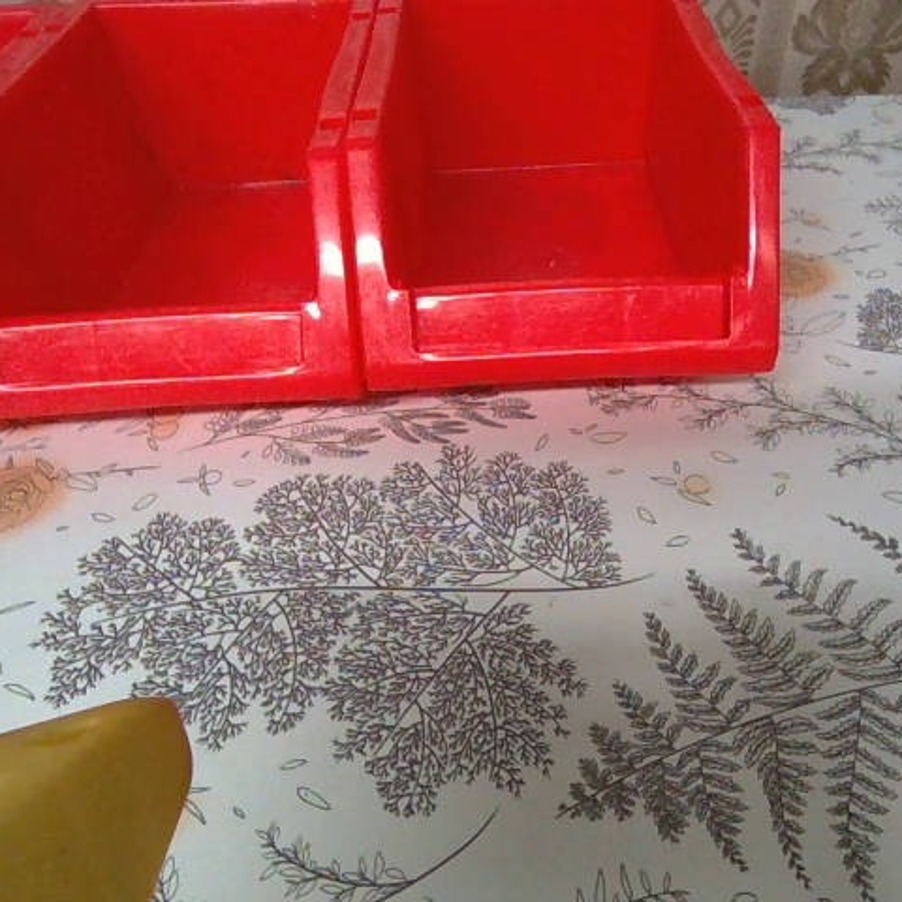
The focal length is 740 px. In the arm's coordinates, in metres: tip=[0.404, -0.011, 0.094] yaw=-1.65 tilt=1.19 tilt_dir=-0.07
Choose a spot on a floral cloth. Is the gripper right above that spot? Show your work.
Floral cloth: pixel (564, 643)
Spot straight below the gripper: (561, 886)
Gap right in the image ≈ 0.003 m
Gap up in the image ≈ 0.055 m
Image right, in the arm's axes = (cos(yaw), sin(yaw)) = (cos(-1.65), sin(-1.65)) = (-0.079, -0.997)
Image up, in the arm's axes = (-sin(yaw), cos(yaw)) = (0.997, -0.079)
Move = gap right * image right + gap up * image up = 0.003 * (-0.079, -0.997) + 0.055 * (0.997, -0.079) = (0.055, -0.007) m
Goal = tip + move = (0.404, -0.011) + (0.055, -0.007) = (0.459, -0.018) m
Distance to move = sqrt(0.055^2 + (-0.007)^2) = 0.055 m
Lined up (within 0.02 m)? 0.055 >= 0.02, so no
